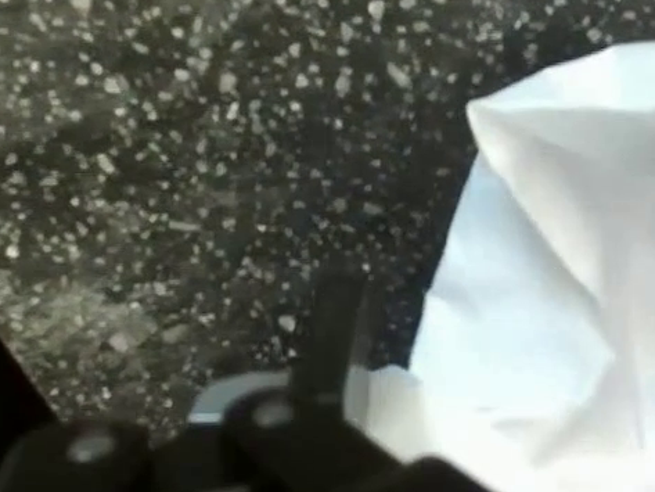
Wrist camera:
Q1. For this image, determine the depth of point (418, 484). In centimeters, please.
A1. 9.6 cm.

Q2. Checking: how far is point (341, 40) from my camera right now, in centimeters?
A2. 17.5 cm.

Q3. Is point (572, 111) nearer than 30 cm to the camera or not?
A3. Yep.

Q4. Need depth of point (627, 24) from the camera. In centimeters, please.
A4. 17.1 cm.

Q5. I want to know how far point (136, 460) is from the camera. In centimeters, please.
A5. 11.1 cm.

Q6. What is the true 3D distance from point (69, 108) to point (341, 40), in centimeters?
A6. 4.9 cm.

